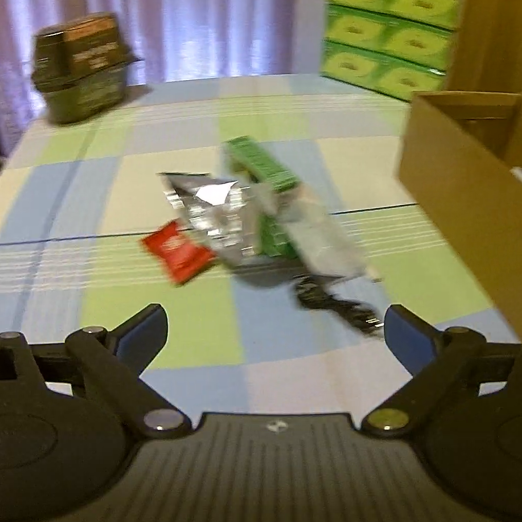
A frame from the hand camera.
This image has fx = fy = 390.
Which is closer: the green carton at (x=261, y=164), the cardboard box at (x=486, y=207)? cardboard box
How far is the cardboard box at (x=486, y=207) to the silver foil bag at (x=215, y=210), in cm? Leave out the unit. 27.1
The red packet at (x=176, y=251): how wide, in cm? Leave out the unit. 4.0
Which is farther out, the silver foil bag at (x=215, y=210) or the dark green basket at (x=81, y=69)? dark green basket
